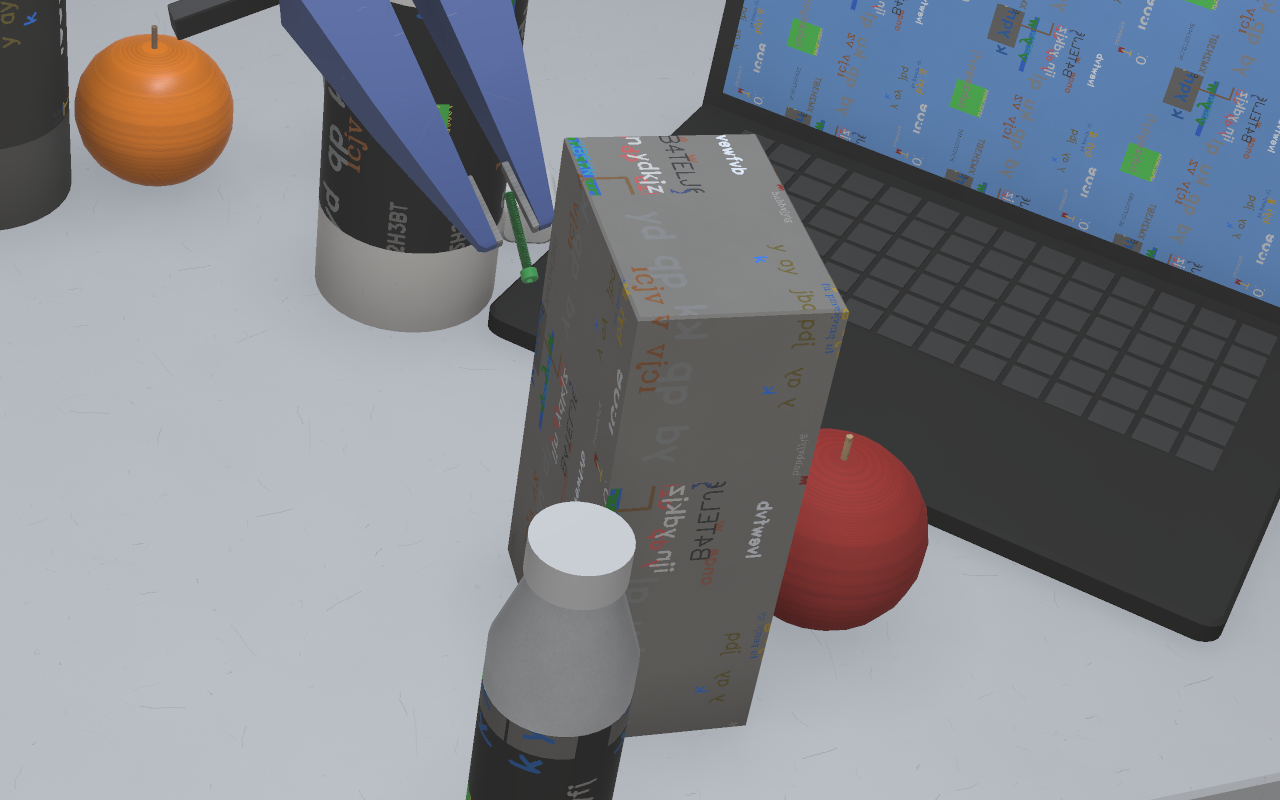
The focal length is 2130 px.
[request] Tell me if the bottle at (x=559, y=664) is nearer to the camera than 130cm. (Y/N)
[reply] Y
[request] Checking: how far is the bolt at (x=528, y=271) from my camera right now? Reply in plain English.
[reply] That's 58.4cm.
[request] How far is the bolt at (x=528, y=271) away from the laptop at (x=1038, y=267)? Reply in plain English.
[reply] That's roughly 42.8cm.
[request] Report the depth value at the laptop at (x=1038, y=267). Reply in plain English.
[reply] It's about 95.6cm away.
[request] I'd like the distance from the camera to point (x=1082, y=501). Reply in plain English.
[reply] The depth is 83.2cm.
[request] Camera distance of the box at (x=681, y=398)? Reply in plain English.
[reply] About 62.5cm from the camera.
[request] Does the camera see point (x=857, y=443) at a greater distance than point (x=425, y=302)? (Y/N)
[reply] N
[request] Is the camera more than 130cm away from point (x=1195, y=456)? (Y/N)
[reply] N
